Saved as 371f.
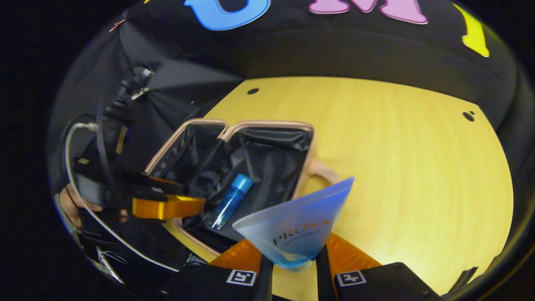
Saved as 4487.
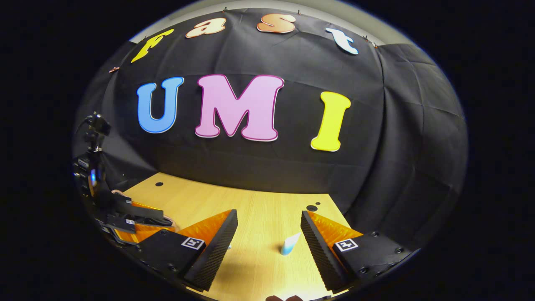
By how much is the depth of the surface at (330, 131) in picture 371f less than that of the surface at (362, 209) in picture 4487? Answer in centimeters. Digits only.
19.3
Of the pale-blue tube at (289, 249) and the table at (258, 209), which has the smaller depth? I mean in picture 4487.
pale-blue tube
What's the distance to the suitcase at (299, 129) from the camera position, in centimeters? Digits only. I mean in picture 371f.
35.2
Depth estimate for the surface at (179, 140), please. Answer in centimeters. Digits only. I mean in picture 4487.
54.7
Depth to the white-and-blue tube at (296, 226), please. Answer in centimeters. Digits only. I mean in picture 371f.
8.0
